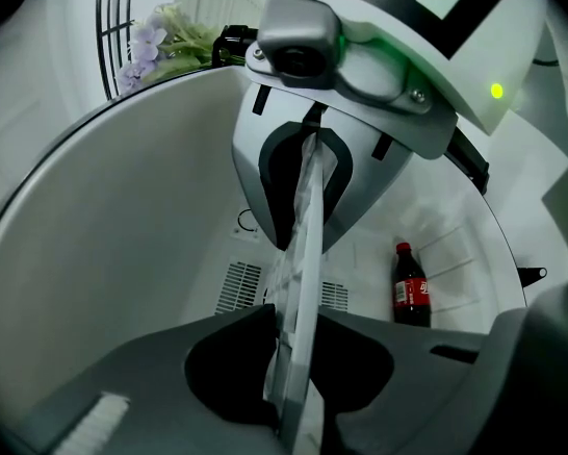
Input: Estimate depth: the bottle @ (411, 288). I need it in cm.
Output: 21.2 centimetres
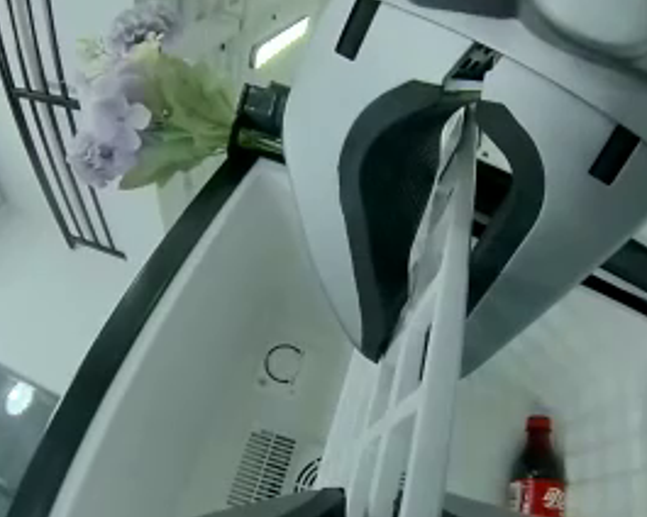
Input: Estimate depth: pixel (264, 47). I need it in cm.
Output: 321.4 centimetres
